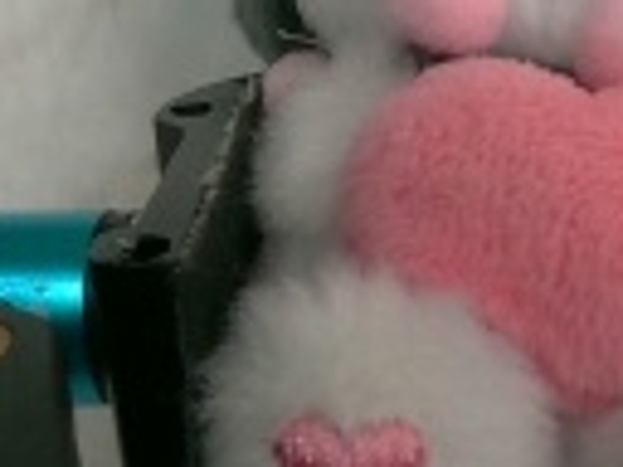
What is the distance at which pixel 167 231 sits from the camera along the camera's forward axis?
0.276 feet

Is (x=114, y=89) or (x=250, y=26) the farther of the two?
(x=114, y=89)

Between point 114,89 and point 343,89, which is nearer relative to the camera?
point 343,89

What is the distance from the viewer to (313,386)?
79 mm

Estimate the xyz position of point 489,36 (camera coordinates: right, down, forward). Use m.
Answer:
(0.016, -0.017, 0.090)

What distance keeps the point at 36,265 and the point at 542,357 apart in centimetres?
4.0

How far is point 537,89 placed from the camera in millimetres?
83

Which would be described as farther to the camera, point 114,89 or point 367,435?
point 114,89

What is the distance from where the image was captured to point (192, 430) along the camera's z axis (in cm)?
8.3

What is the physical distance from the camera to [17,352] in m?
0.076

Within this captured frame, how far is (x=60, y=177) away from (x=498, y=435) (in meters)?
0.074

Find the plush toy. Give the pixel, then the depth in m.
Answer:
(547,119), 0.081 m

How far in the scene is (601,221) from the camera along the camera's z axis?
0.077m

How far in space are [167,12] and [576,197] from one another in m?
0.078

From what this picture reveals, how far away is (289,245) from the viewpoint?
92 mm

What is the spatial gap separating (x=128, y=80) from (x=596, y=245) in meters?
0.077

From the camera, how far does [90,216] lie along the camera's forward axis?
9.1 centimetres

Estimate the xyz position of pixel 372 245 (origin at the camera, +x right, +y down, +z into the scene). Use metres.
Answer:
(0.005, 0.001, 0.084)
